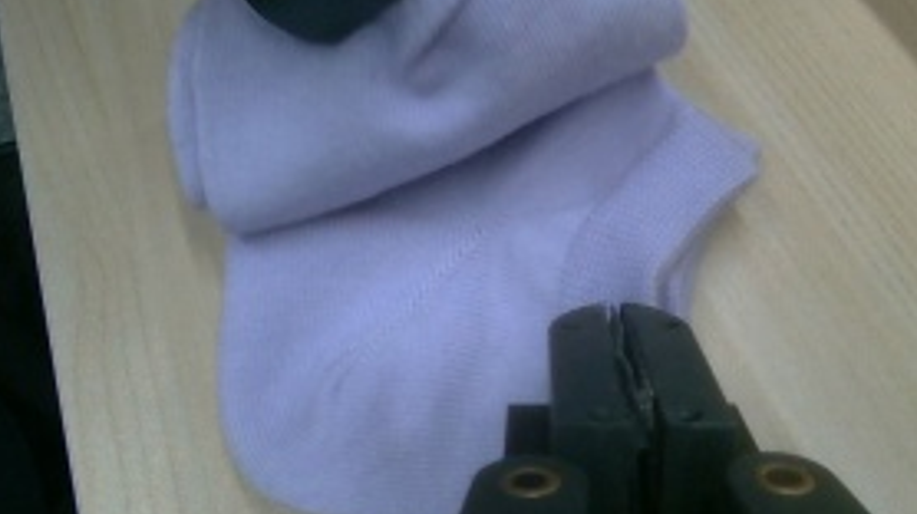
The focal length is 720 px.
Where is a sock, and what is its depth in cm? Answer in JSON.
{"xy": [390, 298], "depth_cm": 10.9}
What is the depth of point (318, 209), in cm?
11.5
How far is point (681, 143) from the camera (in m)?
0.116
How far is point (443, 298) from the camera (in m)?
0.107
